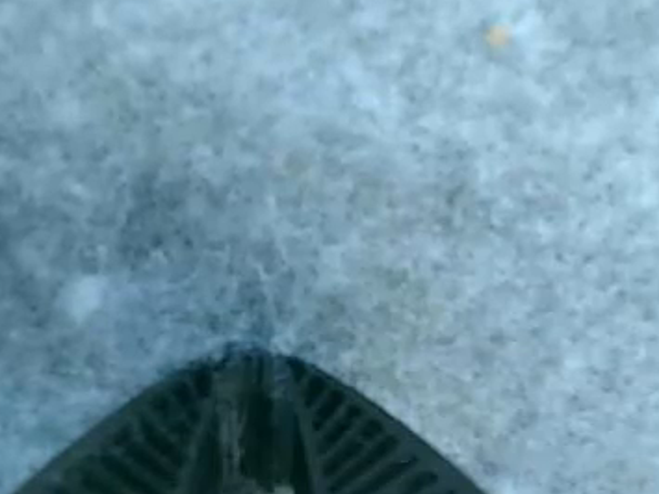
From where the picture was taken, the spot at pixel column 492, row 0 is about 12.6 centimetres away.
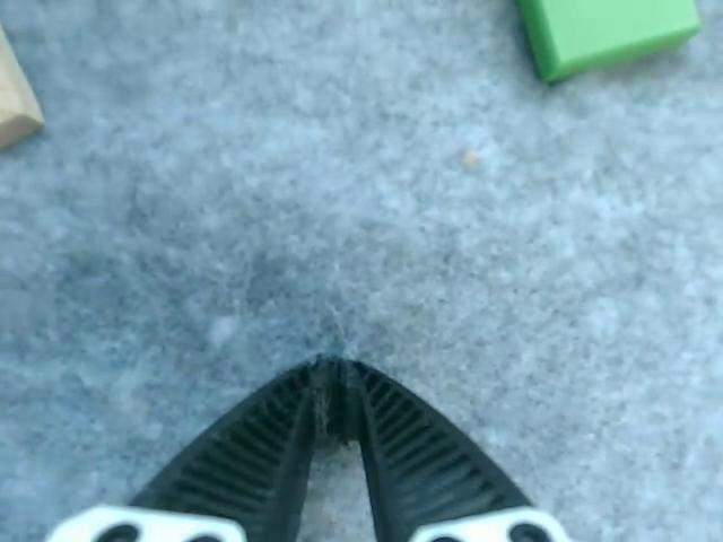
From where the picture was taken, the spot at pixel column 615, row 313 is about 13.0 centimetres away.
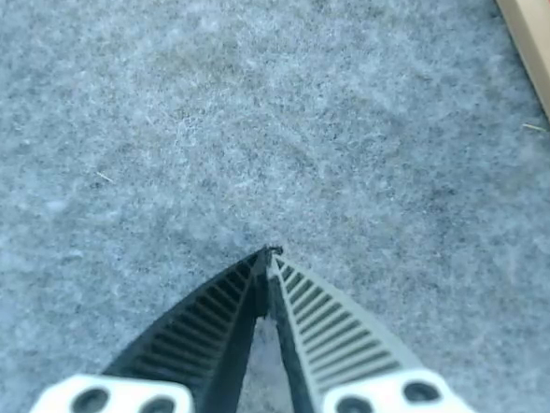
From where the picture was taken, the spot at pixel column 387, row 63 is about 13.4 centimetres away.
